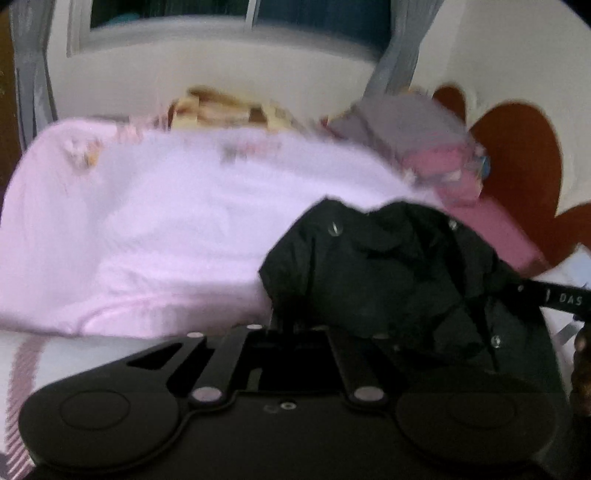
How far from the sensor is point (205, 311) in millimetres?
204

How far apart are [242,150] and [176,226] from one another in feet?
0.504

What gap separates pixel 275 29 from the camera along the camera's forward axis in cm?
98.0

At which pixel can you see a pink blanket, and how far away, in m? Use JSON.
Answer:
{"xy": [147, 222], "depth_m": 0.266}

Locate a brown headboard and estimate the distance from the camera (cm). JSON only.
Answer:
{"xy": [517, 159], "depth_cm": 89.4}

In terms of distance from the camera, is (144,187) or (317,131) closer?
(144,187)

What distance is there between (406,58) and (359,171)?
49.81 inches

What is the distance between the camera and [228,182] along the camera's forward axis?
1.023 feet

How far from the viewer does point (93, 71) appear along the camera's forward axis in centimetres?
79.5

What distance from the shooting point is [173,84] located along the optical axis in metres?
1.003

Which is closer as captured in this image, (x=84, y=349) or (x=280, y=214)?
(x=84, y=349)

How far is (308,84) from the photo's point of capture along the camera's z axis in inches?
47.36

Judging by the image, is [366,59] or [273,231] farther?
[366,59]

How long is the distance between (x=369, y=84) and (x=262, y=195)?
136.4cm

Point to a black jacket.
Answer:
[388,266]

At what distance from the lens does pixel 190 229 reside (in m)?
0.266

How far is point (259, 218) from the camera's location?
0.298 metres

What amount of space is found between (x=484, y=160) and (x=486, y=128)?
8.95 inches

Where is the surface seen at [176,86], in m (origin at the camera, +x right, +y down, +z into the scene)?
(-0.526, -0.757, 1.014)

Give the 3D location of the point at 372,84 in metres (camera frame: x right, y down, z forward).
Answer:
(0.438, -0.915, 1.260)
